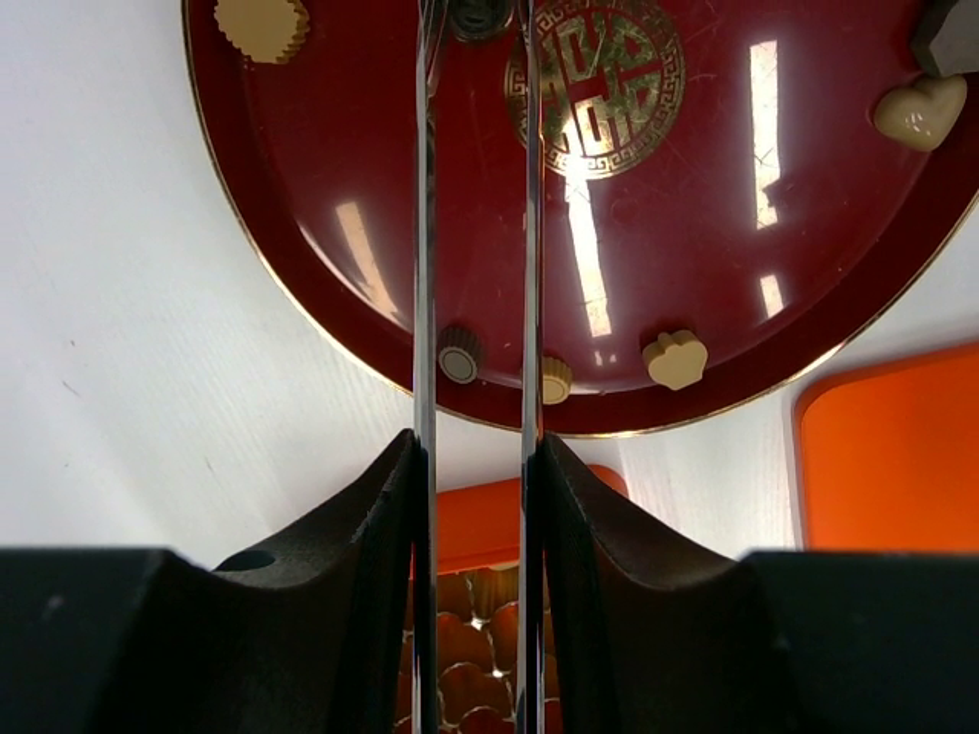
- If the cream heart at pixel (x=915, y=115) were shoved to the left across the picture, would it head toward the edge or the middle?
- the middle
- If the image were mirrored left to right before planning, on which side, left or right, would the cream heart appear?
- left
